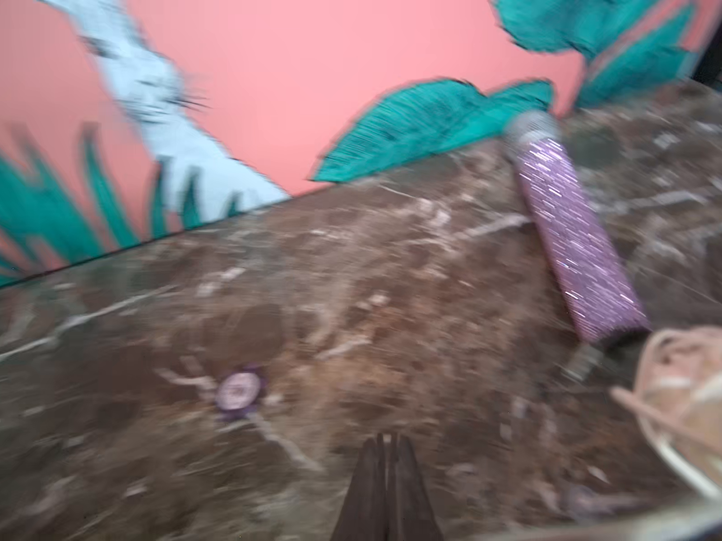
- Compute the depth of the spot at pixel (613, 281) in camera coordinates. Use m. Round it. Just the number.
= 0.19
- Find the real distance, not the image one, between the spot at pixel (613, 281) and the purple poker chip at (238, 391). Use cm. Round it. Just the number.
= 28
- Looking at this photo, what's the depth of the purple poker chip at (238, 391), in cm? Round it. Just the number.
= 24
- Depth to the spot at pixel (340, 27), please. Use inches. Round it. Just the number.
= 12
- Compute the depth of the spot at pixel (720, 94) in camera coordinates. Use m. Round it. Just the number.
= 0.32
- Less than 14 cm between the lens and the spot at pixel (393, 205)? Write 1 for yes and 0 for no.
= 0
